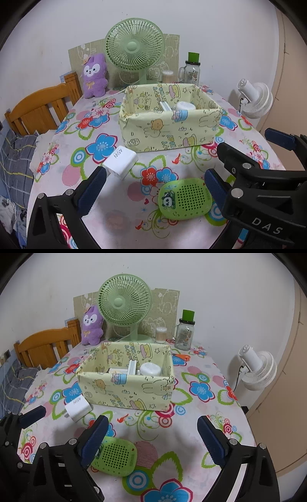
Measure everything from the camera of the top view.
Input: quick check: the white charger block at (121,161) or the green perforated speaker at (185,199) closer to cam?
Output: It's the green perforated speaker.
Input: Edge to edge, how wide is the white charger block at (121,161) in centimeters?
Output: My estimate is 4.8cm.
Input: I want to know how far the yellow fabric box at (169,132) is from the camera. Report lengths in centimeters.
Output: The yellow fabric box at (169,132) sits about 21.6cm away.
